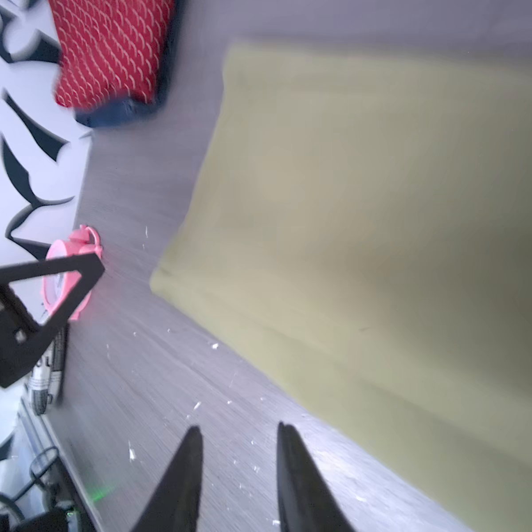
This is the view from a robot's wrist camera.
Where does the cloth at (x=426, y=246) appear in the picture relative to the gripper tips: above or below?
Above.
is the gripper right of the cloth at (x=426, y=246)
No.
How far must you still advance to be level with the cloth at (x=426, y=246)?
Around 98 millimetres.
